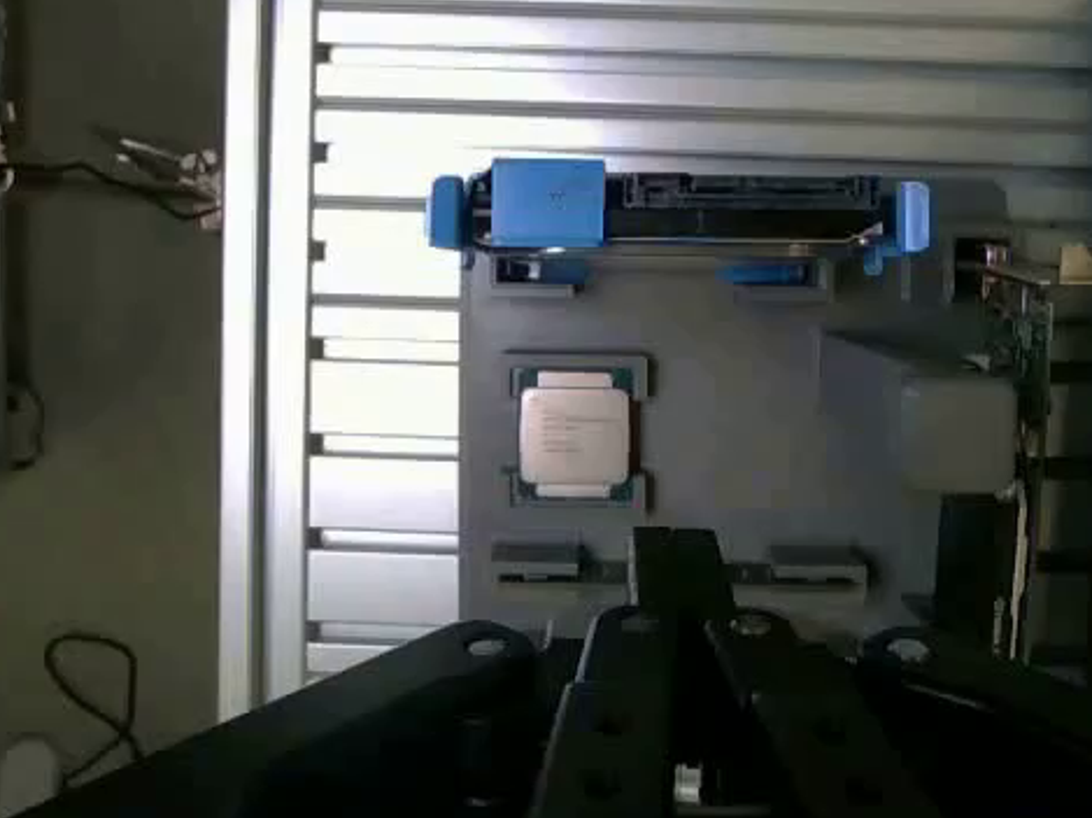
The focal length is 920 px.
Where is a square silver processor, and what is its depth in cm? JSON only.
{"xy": [573, 413], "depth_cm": 35.4}
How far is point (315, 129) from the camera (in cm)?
37.7
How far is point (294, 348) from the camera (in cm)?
37.9
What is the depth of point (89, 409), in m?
1.255
